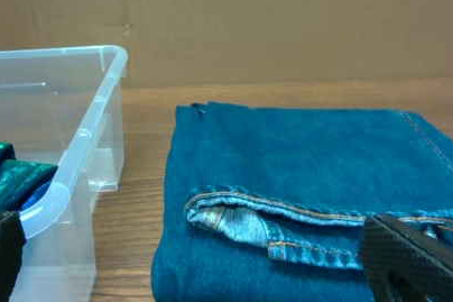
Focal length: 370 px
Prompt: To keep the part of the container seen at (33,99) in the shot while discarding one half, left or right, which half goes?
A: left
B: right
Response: B: right

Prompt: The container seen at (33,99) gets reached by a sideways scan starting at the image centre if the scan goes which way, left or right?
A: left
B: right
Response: A: left

